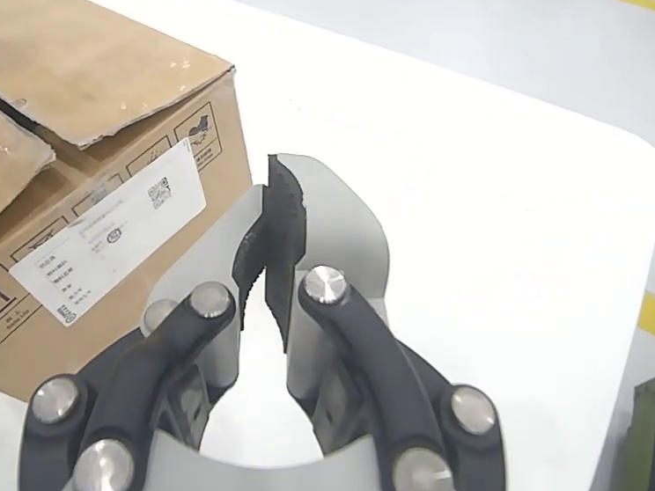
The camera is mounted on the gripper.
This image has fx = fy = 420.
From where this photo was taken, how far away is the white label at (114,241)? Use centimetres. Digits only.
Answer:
26.9
